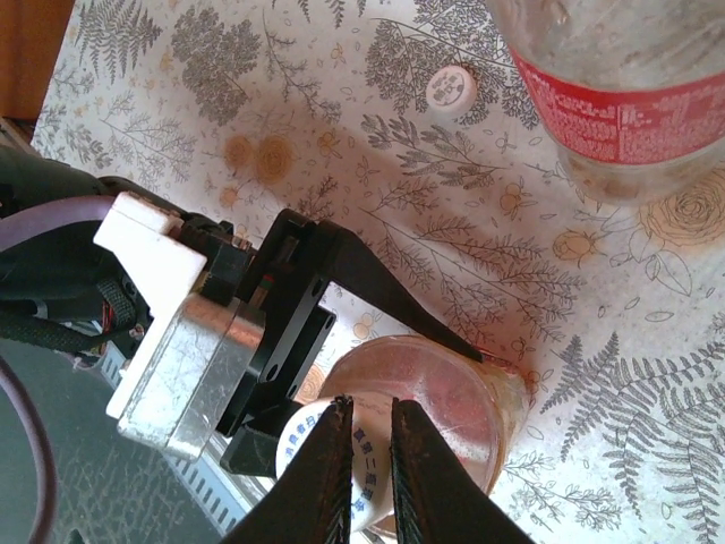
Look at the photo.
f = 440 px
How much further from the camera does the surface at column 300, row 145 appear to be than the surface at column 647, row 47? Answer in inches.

10.4in

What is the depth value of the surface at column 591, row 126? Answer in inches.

4.5in

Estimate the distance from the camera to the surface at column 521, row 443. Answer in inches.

10.1in

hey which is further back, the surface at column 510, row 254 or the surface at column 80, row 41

the surface at column 80, row 41

